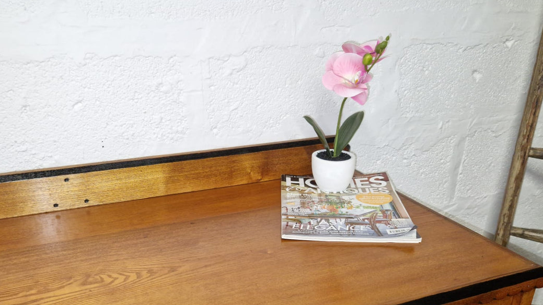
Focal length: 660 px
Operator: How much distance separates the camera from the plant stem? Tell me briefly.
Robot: That's 43.9 in.
